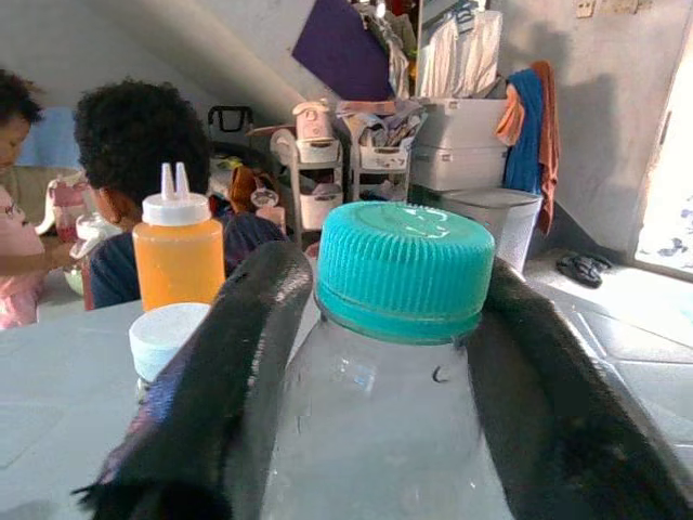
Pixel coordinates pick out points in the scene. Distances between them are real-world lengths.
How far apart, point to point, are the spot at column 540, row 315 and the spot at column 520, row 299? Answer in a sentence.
In the real scene, the spot at column 540, row 315 and the spot at column 520, row 299 are separated by 0.5 centimetres, point to point.
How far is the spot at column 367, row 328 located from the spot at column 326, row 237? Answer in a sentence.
Going straight from the spot at column 367, row 328 to the spot at column 326, row 237 covers 1.7 centimetres.
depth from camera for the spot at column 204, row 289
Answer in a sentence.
From where the picture was taken, the spot at column 204, row 289 is about 28.6 centimetres away.
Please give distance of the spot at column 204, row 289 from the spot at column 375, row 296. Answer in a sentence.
In the real scene, the spot at column 204, row 289 and the spot at column 375, row 296 are separated by 23.8 centimetres, point to point.
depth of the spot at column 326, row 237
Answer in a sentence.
The spot at column 326, row 237 sits 7.7 centimetres from the camera.
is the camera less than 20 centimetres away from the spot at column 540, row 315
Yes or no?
Yes
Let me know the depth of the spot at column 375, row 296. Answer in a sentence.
The estimated depth of the spot at column 375, row 296 from the camera is 6.9 centimetres.
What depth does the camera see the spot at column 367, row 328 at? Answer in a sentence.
In this image, the depth of the spot at column 367, row 328 is roughly 7.2 centimetres.
